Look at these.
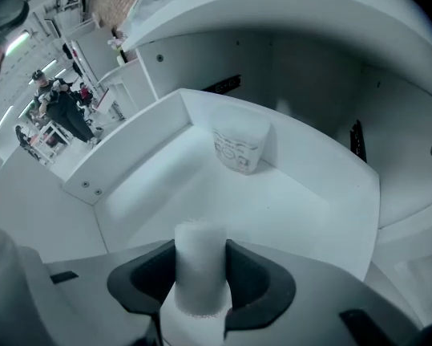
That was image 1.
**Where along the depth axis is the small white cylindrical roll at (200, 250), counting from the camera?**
84 millimetres.

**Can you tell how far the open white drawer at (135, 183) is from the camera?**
201 millimetres.

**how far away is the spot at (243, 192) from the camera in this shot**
183 millimetres.

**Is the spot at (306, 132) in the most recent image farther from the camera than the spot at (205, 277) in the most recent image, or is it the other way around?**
The spot at (306, 132) in the most recent image.

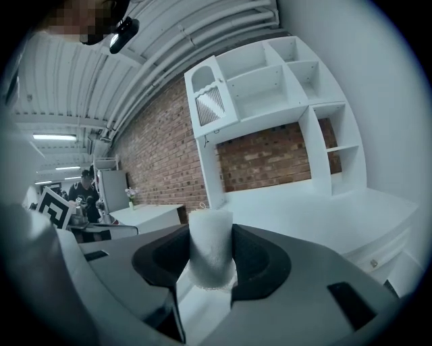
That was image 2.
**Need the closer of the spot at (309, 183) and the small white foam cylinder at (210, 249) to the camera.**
The small white foam cylinder at (210, 249).

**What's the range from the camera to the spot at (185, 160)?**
1086 millimetres.

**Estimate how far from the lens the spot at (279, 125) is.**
637 millimetres.

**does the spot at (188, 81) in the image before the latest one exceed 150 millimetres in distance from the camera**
Yes.

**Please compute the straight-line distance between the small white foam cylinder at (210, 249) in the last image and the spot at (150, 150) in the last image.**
1618 millimetres.

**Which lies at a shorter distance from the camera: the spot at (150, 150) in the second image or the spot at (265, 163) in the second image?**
The spot at (265, 163) in the second image.

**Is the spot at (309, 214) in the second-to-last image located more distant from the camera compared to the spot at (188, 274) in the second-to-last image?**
Yes.

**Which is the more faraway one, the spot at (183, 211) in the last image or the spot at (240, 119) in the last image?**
The spot at (183, 211) in the last image.

